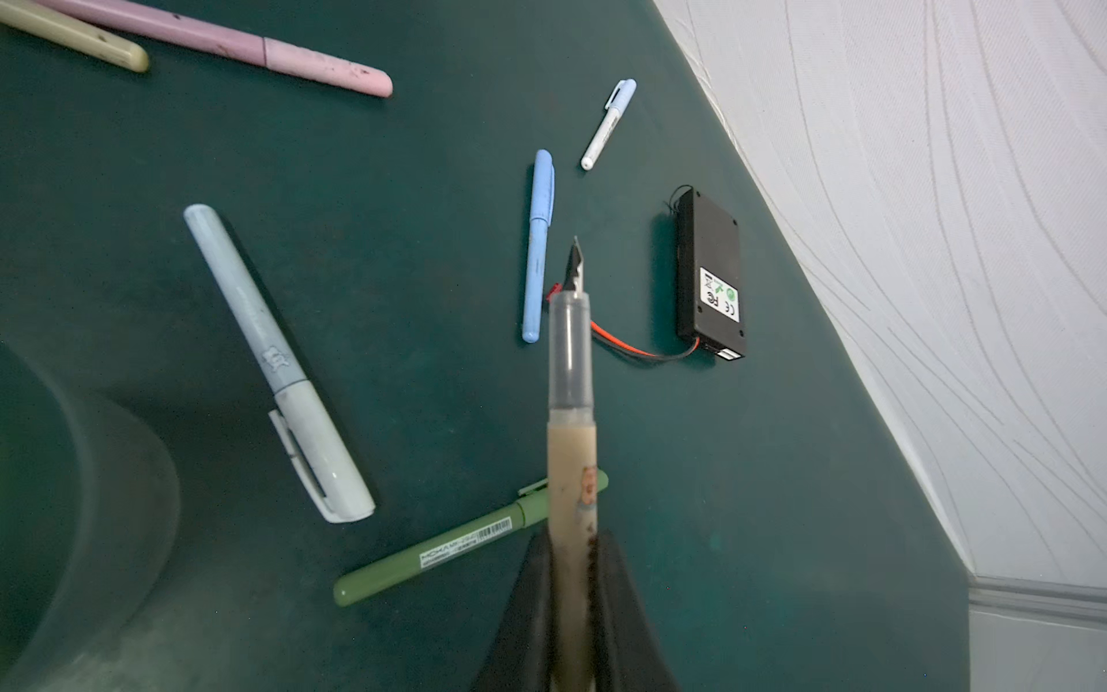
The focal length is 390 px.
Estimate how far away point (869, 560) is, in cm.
39.3
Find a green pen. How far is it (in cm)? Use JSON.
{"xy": [528, 510], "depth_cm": 19.6}
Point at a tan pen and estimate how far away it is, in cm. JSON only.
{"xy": [571, 431], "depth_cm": 9.2}
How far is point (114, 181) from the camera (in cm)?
15.3
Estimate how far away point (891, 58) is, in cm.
40.0
